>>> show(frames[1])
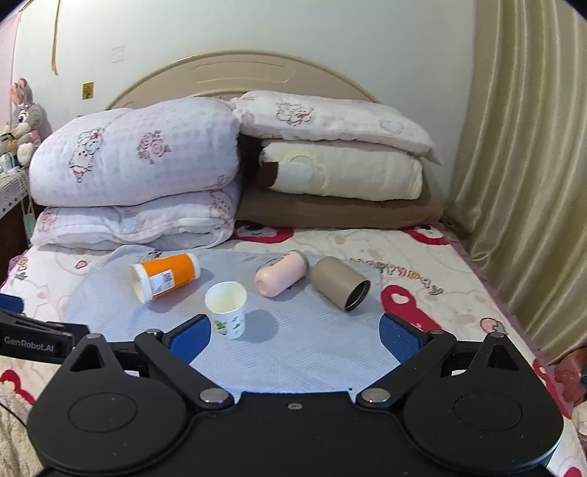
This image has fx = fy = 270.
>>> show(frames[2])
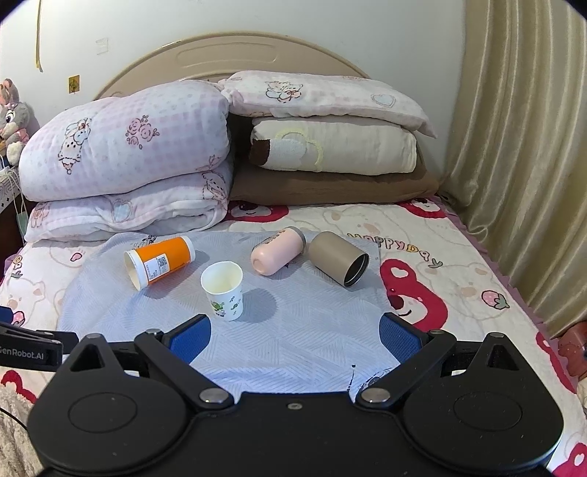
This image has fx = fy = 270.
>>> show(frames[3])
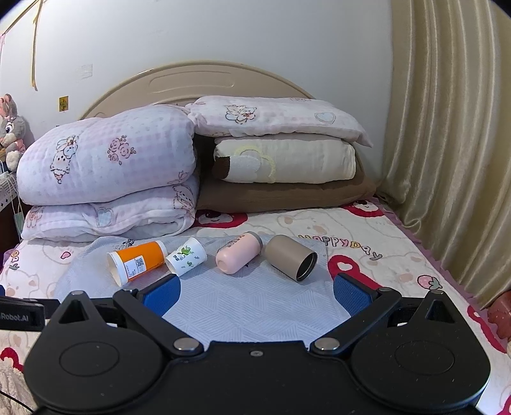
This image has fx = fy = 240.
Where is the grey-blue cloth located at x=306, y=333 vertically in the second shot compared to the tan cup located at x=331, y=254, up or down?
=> down
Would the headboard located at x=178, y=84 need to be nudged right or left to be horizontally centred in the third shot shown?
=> right
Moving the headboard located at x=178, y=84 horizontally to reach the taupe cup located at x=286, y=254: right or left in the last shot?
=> right
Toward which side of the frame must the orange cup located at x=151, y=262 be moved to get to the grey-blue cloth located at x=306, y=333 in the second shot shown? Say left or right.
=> right
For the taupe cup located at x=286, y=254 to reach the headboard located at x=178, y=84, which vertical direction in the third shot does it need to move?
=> up
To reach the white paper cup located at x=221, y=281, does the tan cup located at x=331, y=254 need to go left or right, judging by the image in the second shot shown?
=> left
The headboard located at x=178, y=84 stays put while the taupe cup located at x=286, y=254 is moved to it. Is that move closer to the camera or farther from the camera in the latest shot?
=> farther
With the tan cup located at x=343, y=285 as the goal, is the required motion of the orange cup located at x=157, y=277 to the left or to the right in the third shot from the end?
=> right
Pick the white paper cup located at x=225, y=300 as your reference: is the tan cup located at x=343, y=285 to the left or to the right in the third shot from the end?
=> right
